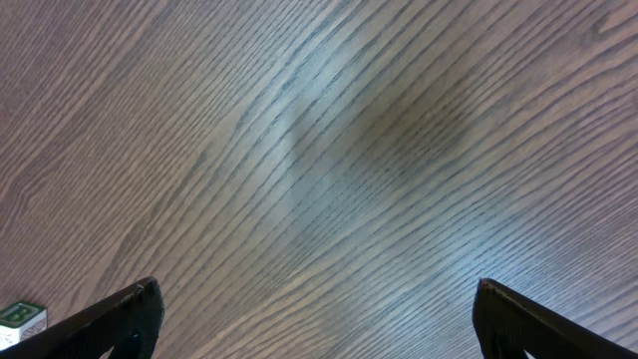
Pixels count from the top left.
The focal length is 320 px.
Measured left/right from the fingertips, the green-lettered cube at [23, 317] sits 27 centimeters left.
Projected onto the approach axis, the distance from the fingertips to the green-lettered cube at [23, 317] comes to 14 centimeters.
